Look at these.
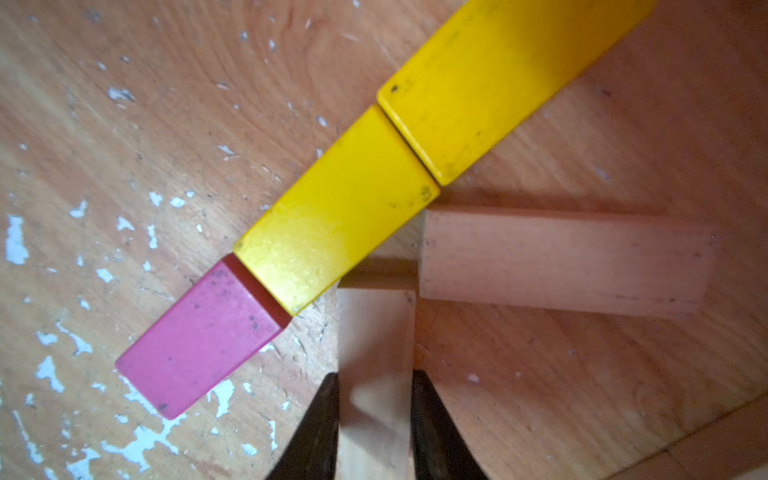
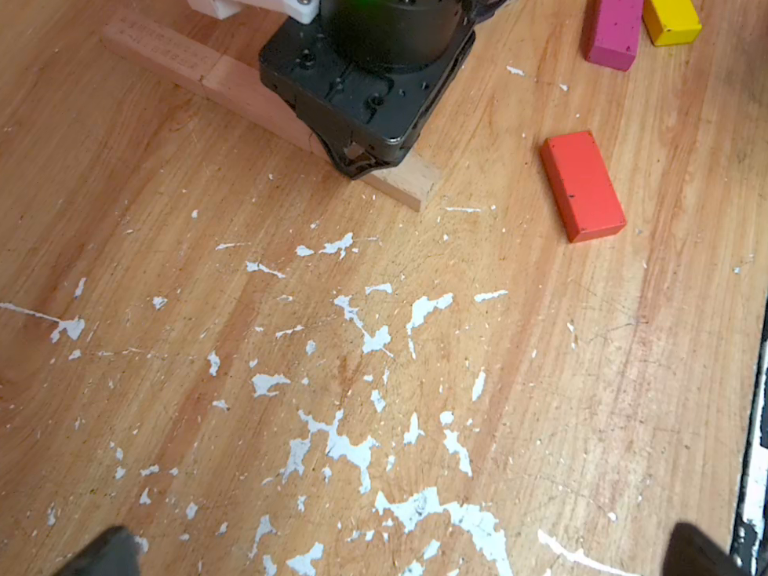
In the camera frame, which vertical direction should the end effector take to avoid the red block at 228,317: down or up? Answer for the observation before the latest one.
down
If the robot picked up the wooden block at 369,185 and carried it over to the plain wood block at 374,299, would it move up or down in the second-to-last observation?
down
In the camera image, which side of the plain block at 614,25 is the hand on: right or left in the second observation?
left
